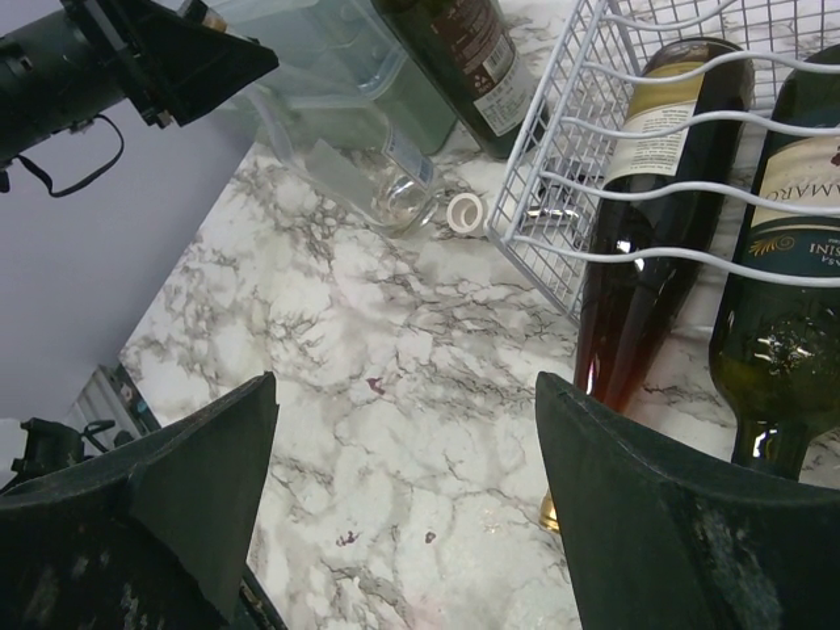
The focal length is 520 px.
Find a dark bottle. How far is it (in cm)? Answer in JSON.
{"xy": [460, 40], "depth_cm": 38.6}
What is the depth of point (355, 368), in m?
0.50
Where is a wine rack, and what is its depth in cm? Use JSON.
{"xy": [544, 209], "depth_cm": 42.3}
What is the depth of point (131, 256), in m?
0.81
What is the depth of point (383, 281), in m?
0.53
